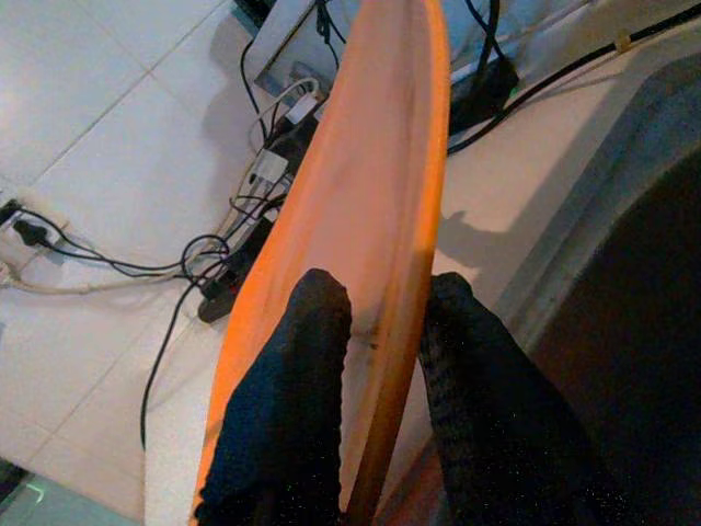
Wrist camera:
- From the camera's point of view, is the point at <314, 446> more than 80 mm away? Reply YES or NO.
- NO
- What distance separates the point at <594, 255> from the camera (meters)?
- about 0.233 m
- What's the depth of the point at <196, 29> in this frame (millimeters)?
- about 776 mm
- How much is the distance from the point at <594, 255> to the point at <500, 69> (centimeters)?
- about 27.2 cm
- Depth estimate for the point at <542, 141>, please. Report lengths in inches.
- about 13.1 in
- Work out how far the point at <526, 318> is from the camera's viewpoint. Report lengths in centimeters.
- about 22.7 cm
